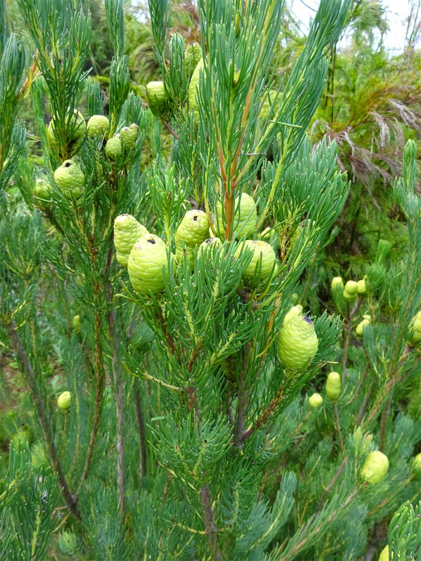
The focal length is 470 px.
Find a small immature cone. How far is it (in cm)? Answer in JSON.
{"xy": [148, 264], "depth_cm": 28.7}
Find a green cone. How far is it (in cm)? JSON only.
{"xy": [297, 343], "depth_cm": 32.4}
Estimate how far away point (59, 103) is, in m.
0.394
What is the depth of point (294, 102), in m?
0.303
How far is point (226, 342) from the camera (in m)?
0.309
